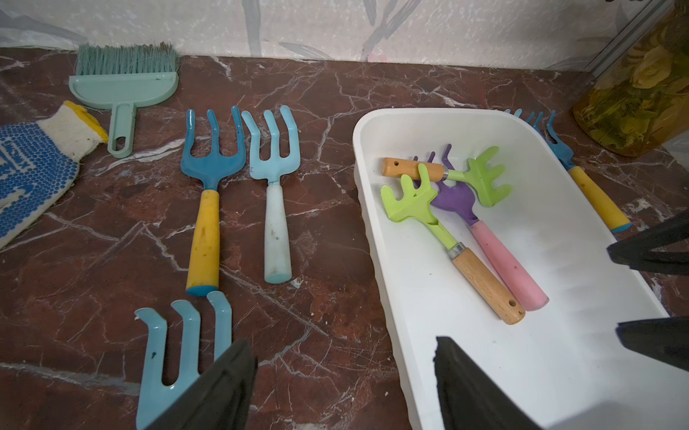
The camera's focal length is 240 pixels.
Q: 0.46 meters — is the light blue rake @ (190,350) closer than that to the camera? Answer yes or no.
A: Yes.
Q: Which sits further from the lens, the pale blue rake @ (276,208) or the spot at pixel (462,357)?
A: pale blue rake @ (276,208)
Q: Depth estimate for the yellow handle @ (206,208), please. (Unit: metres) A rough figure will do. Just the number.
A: 0.25
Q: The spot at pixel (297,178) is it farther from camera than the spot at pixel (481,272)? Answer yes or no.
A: Yes.
